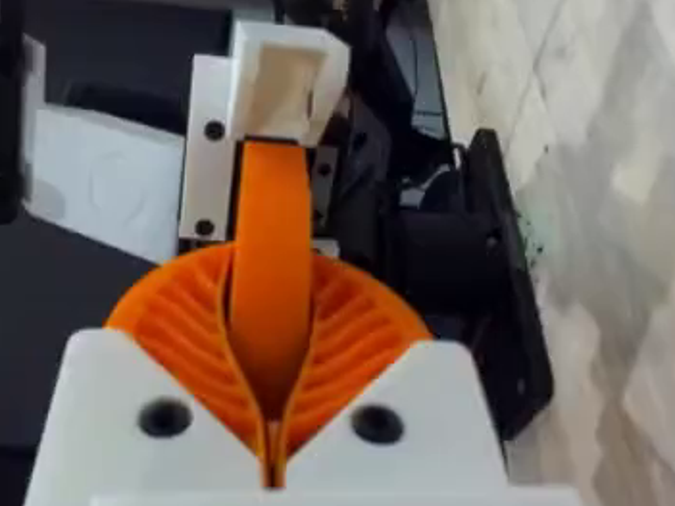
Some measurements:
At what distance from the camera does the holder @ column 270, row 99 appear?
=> 0.238 meters
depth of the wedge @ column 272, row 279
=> 0.168 meters
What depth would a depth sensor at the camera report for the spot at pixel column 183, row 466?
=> 0.126 meters
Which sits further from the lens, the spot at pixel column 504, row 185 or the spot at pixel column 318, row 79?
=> The spot at pixel column 504, row 185
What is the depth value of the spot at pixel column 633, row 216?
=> 0.331 meters
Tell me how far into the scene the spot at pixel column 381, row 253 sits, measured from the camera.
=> 0.435 meters
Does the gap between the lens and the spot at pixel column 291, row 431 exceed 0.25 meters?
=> No
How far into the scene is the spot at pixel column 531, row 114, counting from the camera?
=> 0.444 meters
